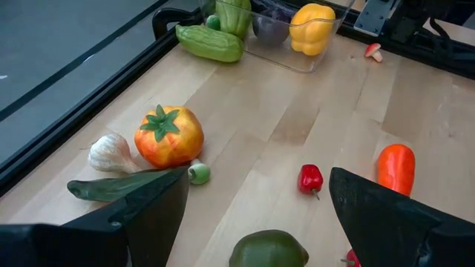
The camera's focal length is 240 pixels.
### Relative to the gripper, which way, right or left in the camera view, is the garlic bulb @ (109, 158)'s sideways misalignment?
Left

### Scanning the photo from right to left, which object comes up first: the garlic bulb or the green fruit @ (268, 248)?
The green fruit

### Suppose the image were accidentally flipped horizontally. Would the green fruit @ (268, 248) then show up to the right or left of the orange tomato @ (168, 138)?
Left

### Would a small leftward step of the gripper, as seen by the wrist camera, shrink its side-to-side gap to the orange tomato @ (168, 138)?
Yes

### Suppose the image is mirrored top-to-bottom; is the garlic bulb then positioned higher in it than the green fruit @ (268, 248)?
No

